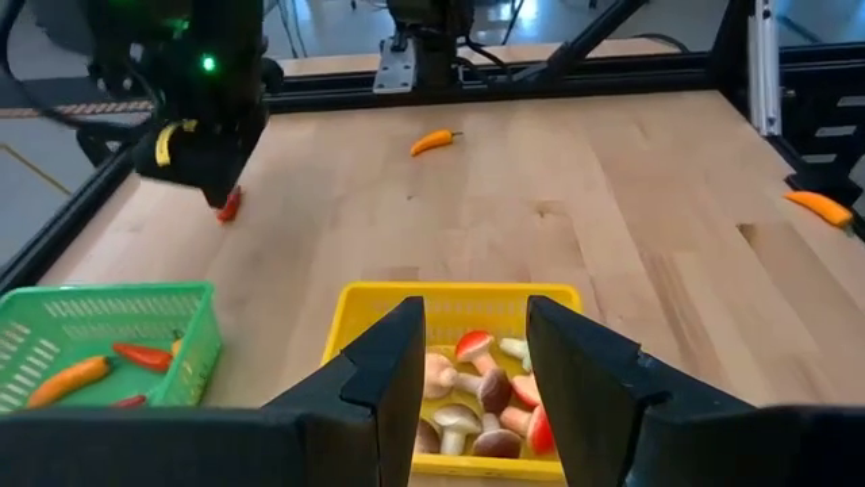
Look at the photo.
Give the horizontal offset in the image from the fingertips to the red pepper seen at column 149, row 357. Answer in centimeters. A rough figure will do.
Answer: 22 centimeters left
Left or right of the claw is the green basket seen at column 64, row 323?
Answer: left
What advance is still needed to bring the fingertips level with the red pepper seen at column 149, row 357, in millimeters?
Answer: 167 millimeters
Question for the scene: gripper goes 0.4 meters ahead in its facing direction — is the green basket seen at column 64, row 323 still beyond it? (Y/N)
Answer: N
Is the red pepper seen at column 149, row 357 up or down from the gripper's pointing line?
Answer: down
